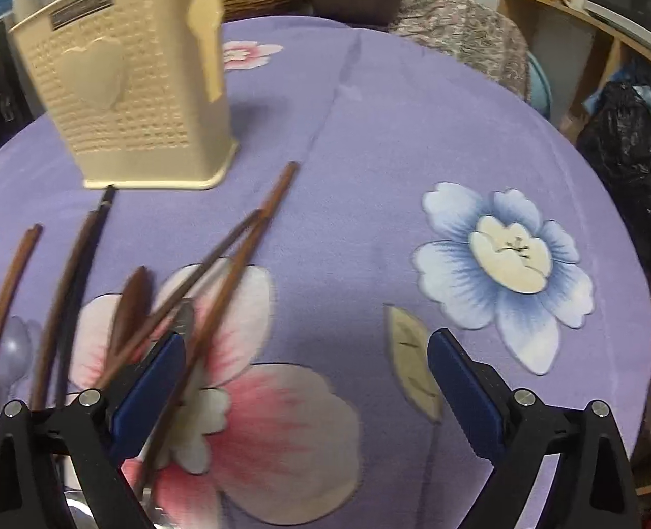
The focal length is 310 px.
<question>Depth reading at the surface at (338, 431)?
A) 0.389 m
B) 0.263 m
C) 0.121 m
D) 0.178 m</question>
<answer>C) 0.121 m</answer>
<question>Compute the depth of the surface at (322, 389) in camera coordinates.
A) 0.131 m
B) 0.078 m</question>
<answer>A) 0.131 m</answer>
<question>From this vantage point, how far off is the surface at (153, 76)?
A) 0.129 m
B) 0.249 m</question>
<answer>A) 0.129 m</answer>
